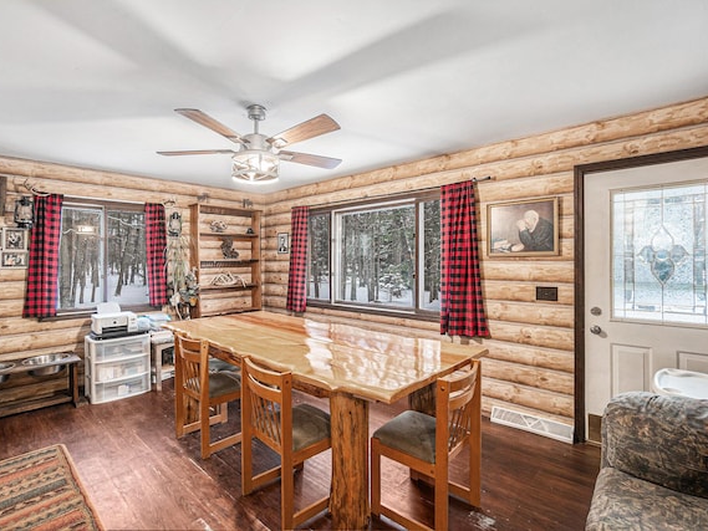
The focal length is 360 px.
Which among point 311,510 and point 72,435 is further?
point 72,435

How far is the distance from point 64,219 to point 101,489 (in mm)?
3137

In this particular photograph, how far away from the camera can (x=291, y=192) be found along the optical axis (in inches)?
214

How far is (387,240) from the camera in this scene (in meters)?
4.43

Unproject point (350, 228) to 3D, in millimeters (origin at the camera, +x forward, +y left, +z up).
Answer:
(4884, 58, 503)

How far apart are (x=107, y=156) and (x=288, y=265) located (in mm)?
2603

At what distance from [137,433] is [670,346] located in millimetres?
4167

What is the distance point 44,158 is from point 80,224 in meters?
0.78

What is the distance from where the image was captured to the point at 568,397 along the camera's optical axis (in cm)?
304

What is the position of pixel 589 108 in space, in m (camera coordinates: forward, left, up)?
(2.70, -1.70, 1.13)

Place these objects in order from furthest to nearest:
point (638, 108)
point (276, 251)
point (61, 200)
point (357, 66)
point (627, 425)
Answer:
point (276, 251)
point (61, 200)
point (638, 108)
point (357, 66)
point (627, 425)

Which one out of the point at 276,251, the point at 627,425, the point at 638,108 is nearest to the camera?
the point at 627,425

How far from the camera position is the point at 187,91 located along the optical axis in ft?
7.62

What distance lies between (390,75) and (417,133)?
1021 mm

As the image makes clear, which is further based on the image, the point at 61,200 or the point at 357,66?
the point at 61,200

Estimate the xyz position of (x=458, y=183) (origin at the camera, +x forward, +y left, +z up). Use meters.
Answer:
(3.57, -1.01, 0.80)

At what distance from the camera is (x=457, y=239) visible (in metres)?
3.57

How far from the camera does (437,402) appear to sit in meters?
1.80

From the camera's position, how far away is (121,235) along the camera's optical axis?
444 centimetres

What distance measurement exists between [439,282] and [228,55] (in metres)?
2.84

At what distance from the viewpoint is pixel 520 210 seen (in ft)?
10.7

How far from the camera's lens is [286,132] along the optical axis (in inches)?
89.0

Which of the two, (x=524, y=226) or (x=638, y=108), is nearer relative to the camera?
(x=638, y=108)
